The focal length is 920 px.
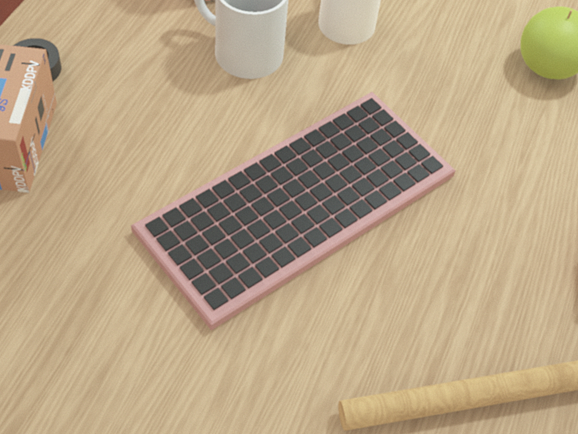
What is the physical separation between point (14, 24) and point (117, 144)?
0.209 m

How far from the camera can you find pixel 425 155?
36.49 inches

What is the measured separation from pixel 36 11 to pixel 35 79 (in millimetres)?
195

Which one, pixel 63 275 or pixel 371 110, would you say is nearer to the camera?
pixel 63 275

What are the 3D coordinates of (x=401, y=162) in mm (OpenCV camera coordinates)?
(113, -55, 920)

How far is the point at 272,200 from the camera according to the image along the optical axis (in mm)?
882

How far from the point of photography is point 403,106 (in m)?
0.987

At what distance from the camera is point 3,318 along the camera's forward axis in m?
0.808

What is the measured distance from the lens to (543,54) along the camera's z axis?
98.0 centimetres

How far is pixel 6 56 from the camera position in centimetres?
88.1

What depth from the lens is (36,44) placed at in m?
0.975

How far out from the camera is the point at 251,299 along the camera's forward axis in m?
0.823

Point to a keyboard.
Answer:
(290,207)

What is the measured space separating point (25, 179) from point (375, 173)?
0.338m

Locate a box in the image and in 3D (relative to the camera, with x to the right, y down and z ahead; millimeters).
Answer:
[9, 115], at (-255, -92, 839)

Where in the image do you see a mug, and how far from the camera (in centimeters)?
(247, 32), 93.9 centimeters

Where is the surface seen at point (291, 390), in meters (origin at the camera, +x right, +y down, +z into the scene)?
(0.002, 0.149, 0.788)

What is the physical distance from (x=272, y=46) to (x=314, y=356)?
0.343 meters

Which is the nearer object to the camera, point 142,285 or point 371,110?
point 142,285
